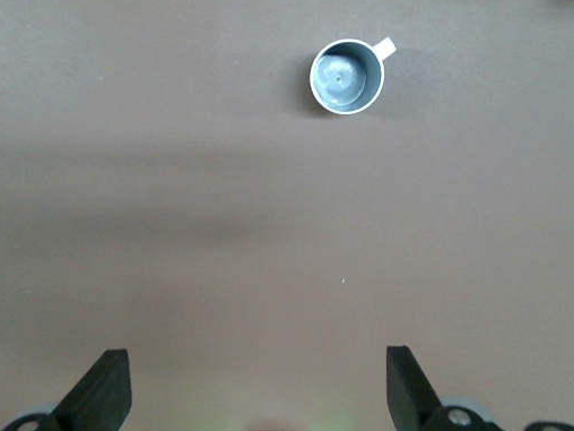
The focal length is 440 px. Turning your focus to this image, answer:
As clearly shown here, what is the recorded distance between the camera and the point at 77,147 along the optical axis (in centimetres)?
60.9

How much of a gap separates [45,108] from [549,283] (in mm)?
768

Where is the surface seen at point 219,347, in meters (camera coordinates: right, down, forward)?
(-0.105, 0.206, 0.693)

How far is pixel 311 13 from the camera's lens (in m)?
0.552

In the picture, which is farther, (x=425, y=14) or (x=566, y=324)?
(x=566, y=324)

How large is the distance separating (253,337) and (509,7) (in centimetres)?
58.4

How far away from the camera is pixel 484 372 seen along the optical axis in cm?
69.5

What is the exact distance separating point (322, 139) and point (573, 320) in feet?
1.554

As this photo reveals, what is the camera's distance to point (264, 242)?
643 mm

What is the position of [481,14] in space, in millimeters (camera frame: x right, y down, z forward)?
(251, -259, 547)

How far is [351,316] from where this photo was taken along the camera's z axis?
26.48 inches

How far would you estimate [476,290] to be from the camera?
656mm

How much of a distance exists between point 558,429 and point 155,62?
23.13 inches

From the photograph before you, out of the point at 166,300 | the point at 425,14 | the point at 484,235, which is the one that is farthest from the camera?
the point at 166,300

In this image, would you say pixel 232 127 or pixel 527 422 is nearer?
pixel 232 127

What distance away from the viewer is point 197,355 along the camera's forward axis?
0.698 m

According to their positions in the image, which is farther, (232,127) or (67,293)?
(67,293)

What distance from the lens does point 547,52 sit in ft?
1.830

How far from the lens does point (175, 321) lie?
26.85 inches

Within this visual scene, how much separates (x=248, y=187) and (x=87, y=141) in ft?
0.764

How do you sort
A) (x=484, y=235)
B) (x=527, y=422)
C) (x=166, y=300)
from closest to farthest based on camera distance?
(x=484, y=235) < (x=166, y=300) < (x=527, y=422)

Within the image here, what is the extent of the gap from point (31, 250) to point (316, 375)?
1.565 ft

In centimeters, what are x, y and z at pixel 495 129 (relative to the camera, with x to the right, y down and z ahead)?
(28.4, -11.7, 58.8)
